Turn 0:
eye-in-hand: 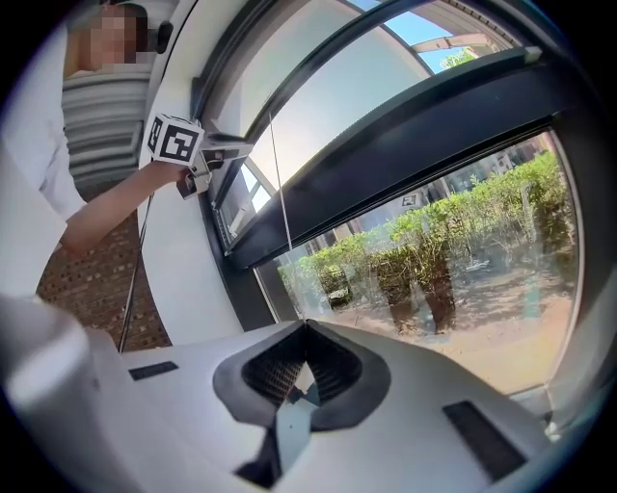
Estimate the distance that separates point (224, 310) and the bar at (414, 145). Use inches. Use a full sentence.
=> A string stretched from point (224, 310) to the bar at (414, 145) would measure 25.7 inches.
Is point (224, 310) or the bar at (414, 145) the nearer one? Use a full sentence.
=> Of point (224, 310) and the bar at (414, 145), the camera is closer to the bar at (414, 145).
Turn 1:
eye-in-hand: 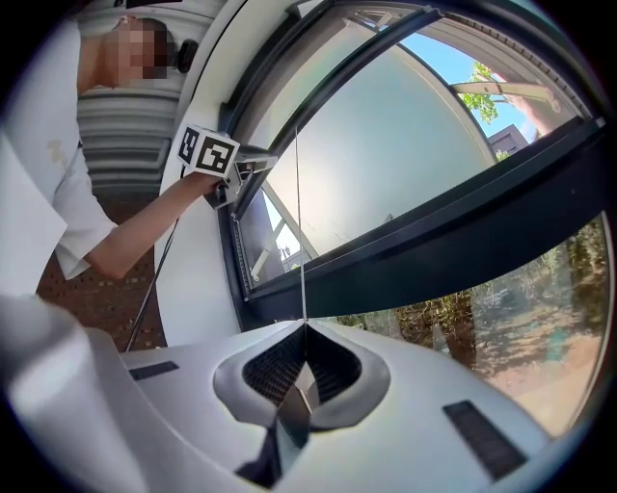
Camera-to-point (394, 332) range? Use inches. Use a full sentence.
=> The range from the camera to point (394, 332) is 49.7 inches.
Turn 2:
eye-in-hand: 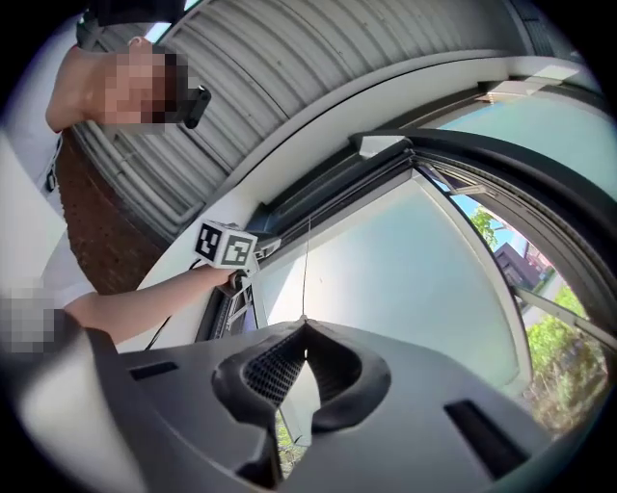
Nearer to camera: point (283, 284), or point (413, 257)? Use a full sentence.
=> From the camera's viewpoint, the closer of point (283, 284) and point (413, 257) is point (413, 257).
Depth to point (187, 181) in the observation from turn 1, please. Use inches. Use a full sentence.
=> Seen from the camera, point (187, 181) in the observation from turn 1 lies at a depth of 8.6 inches.
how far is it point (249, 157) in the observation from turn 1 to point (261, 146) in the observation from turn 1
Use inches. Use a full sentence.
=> A string stretched from point (249, 157) in the observation from turn 1 to point (261, 146) in the observation from turn 1 would measure 20.2 inches.
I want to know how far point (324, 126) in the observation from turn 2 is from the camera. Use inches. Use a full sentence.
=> Relative to the camera, point (324, 126) in the observation from turn 2 sits at a depth of 34.2 inches.
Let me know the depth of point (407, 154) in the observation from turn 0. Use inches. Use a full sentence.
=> Seen from the camera, point (407, 154) in the observation from turn 0 lies at a depth of 5.1 inches.
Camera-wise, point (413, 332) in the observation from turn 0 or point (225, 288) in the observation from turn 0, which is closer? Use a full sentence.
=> Between point (225, 288) in the observation from turn 0 and point (413, 332) in the observation from turn 0, the nearer to the camera turns out to be point (225, 288) in the observation from turn 0.
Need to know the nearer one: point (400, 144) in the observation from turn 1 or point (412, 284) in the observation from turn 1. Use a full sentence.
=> From the camera's viewpoint, the closer of point (400, 144) in the observation from turn 1 and point (412, 284) in the observation from turn 1 is point (412, 284) in the observation from turn 1.
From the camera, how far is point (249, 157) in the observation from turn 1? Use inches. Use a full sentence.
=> The camera is separated from point (249, 157) in the observation from turn 1 by 9.6 inches.
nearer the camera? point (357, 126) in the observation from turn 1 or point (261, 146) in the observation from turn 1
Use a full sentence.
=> Looking at point (357, 126) in the observation from turn 1 and point (261, 146) in the observation from turn 1, the camera sits closer to point (357, 126) in the observation from turn 1.
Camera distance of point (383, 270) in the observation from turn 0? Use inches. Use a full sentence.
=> Measured from the camera, point (383, 270) in the observation from turn 0 is 52.4 inches away.
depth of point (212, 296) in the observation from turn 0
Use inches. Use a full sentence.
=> In camera coordinates, point (212, 296) in the observation from turn 0 has a depth of 18.0 inches.
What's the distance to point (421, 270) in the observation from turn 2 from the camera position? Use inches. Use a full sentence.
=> From the lens, point (421, 270) in the observation from turn 2 is about 13.6 inches away.
